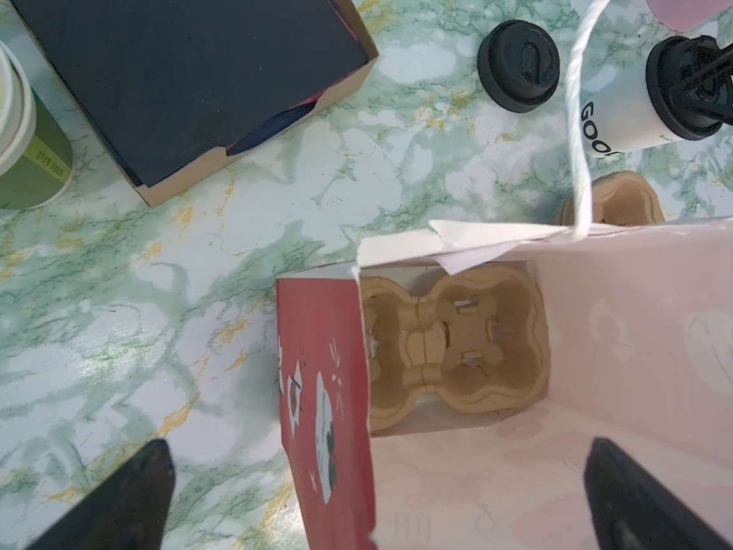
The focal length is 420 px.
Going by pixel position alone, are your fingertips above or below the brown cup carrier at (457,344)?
below
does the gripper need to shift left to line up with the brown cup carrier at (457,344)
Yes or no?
no
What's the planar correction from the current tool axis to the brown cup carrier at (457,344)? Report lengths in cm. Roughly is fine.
right: 8 cm, then down: 17 cm
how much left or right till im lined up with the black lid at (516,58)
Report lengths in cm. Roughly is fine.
right: 15 cm
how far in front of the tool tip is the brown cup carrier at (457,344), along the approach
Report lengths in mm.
228 mm
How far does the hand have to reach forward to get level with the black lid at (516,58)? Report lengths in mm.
391 mm
